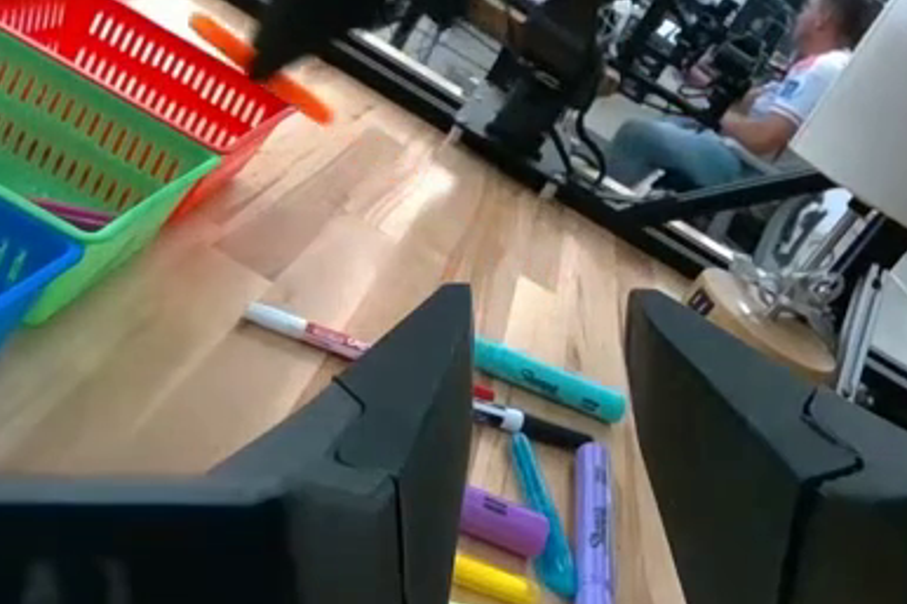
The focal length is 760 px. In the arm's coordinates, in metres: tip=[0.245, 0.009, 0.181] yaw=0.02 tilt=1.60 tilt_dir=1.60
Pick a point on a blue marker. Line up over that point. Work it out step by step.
Blue marker: pixel (553, 562)
Where the gripper would land: below the image
Offset right in the image ≈ 0.115 m
Offset up in the image ≈ 0.164 m
Image right, in the arm's axes = (cos(yaw), sin(yaw)) = (cos(0.02), sin(0.02)) = (1.000, 0.020)
Image up, in the arm's axes = (-sin(yaw), cos(yaw)) = (-0.020, 1.000)
Move = offset right · image right + offset up · image up = 0.115 · (1.000, 0.020) + 0.164 · (-0.020, 1.000) = (0.112, 0.166) m
New position = tip + move = (0.245, 0.009) + (0.112, 0.166) = (0.357, 0.175) m
Length of the move = √(0.112² + 0.166²) = 0.200 m
Lined up before moving (within 0.02 m)? 0.200 ≥ 0.02, so no
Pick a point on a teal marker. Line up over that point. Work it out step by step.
Teal marker: pixel (501, 363)
Where the gripper would land: below the image
Offset right in the image ≈ 0.085 m
Offset up in the image ≈ 0.290 m
Image right, in the arm's axes = (cos(yaw), sin(yaw)) = (cos(0.02), sin(0.02)) = (1.000, 0.020)
Image up, in the arm's axes = (-sin(yaw), cos(yaw)) = (-0.020, 1.000)
Move = offset right · image right + offset up · image up = 0.085 · (1.000, 0.020) + 0.290 · (-0.020, 1.000) = (0.079, 0.292) m
New position = tip + move = (0.245, 0.009) + (0.079, 0.292) = (0.324, 0.301) m
Length of the move = √(0.079² + 0.292²) = 0.302 m
Lined up before moving (within 0.02 m)? 0.302 ≥ 0.02, so no
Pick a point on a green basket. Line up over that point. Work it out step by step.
Green basket: pixel (52, 137)
Where the gripper would land: below the image
Offset right in the image ≈ -0.176 m
Offset up in the image ≈ 0.259 m
Image right, in the arm's axes = (cos(yaw), sin(yaw)) = (cos(0.02), sin(0.02)) = (1.000, 0.020)
Image up, in the arm's axes = (-sin(yaw), cos(yaw)) = (-0.020, 1.000)
Move = offset right · image right + offset up · image up = -0.176 · (1.000, 0.020) + 0.259 · (-0.020, 1.000) = (-0.181, 0.255) m
New position = tip + move = (0.245, 0.009) + (-0.181, 0.255) = (0.064, 0.264) m
Length of the move = √((-0.181)² + 0.255²) = 0.313 m
Lined up before moving (within 0.02 m)? 0.313 ≥ 0.02, so no
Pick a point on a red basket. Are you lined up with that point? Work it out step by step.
Red basket: pixel (57, 12)
Where the gripper would land: below the image
Offset right in the image ≈ -0.238 m
Offset up in the image ≈ 0.356 m
Image right, in the arm's axes = (cos(yaw), sin(yaw)) = (cos(0.02), sin(0.02)) = (1.000, 0.020)
Image up, in the arm's axes = (-sin(yaw), cos(yaw)) = (-0.020, 1.000)
Move = offset right · image right + offset up · image up = -0.238 · (1.000, 0.020) + 0.356 · (-0.020, 1.000) = (-0.245, 0.351) m
New position = tip + move = (0.245, 0.009) + (-0.245, 0.351) = (0.000, 0.360) m
Length of the move = √((-0.245)² + 0.351²) = 0.428 m
Lined up (within 0.02 m)? 0.428 ≥ 0.02, so no
